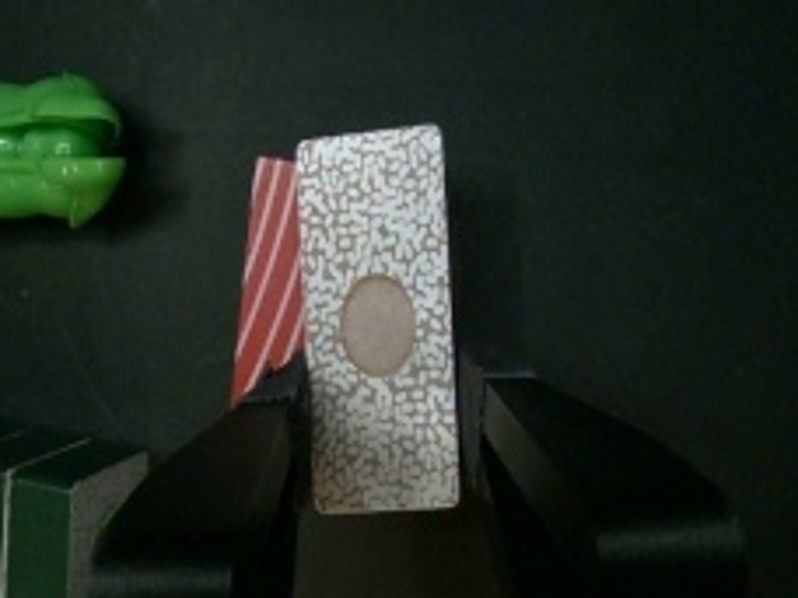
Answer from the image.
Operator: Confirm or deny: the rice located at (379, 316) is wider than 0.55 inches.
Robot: Yes.
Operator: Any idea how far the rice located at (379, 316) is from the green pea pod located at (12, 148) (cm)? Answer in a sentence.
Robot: From the rice located at (379, 316) to the green pea pod located at (12, 148) it is 12.9 centimeters.
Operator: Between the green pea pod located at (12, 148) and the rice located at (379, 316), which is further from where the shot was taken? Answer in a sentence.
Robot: Comparing the rice located at (379, 316) with the green pea pod located at (12, 148), the object at greater depth is the green pea pod.
